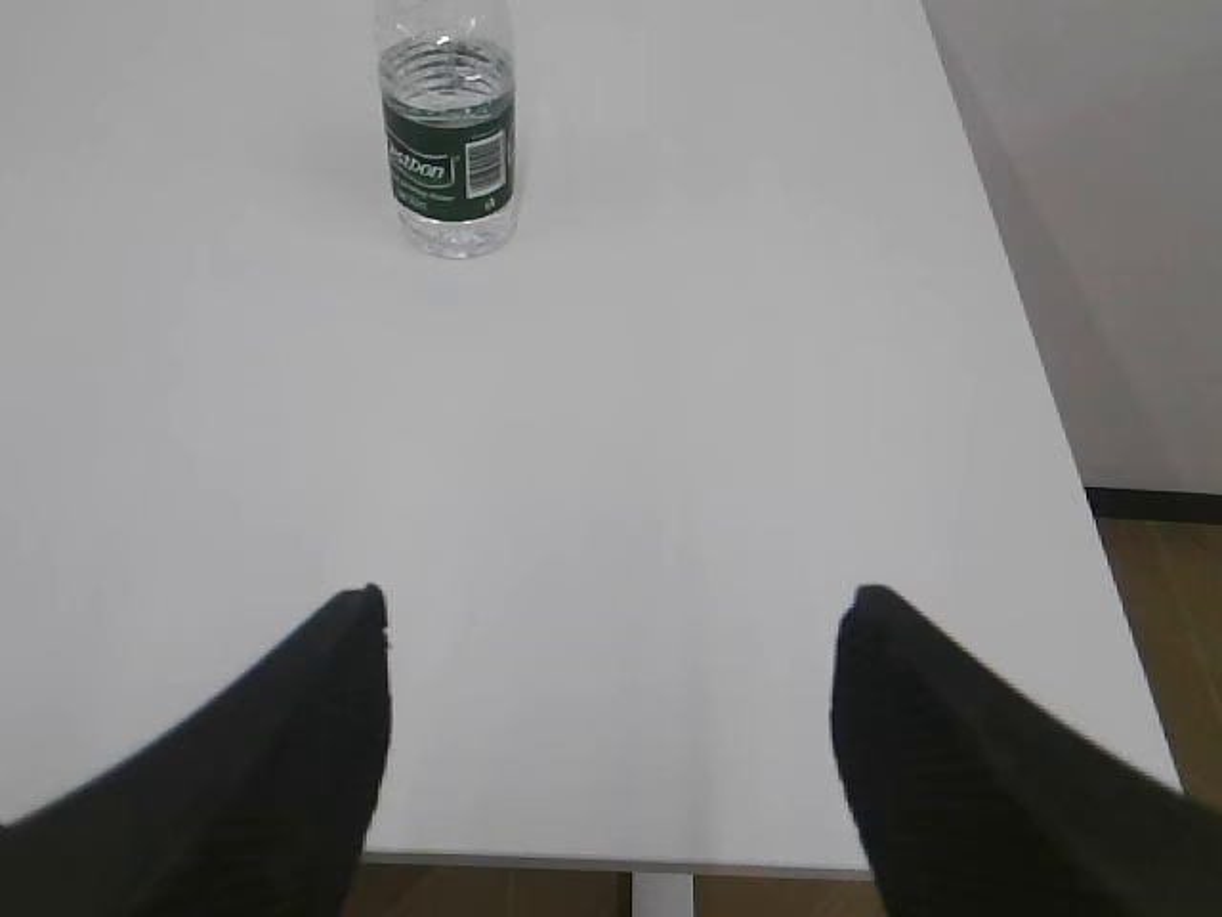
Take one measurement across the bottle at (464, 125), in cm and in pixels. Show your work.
True span ≈ 5.5 cm
Edge pixels: (386, 131), (512, 123)
Span in pixels = √((512 - 386)² + (131 - 123)²) = 126 px
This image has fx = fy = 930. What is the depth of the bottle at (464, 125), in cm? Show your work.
Depth = focal length · true span / span in pixels = 930 · 5.5 / 126 = 40.6 cm
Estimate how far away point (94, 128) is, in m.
0.506
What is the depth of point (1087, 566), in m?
0.384
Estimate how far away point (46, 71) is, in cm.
53.1
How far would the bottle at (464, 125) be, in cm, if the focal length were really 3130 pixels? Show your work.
Depth = focal length · true span / span in pixels = 3130 · 5.5 / 126 = 136.6 cm
